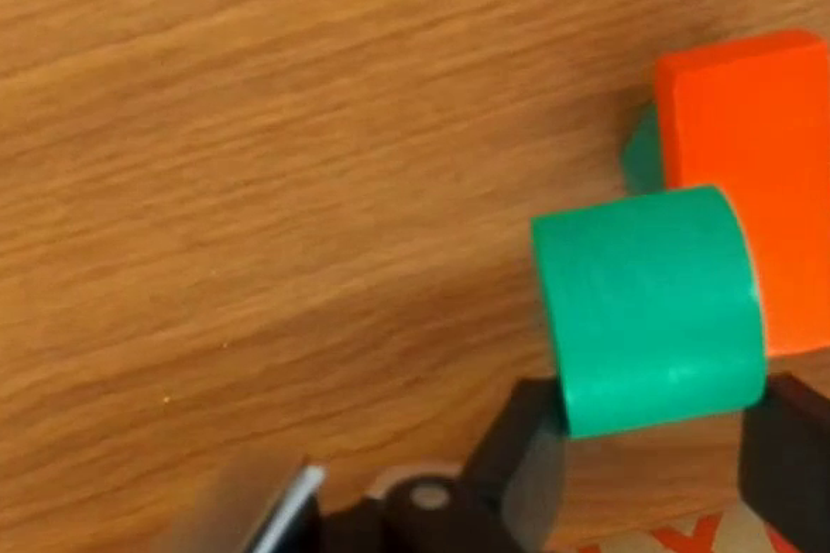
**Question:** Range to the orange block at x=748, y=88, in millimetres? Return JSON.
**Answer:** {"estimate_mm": 178}

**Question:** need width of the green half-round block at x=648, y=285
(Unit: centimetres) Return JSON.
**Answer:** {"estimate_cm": 3.0}

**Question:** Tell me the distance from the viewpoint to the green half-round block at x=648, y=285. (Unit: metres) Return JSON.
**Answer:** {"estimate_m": 0.149}

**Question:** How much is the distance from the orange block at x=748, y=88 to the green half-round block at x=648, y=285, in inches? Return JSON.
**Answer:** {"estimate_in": 2.0}

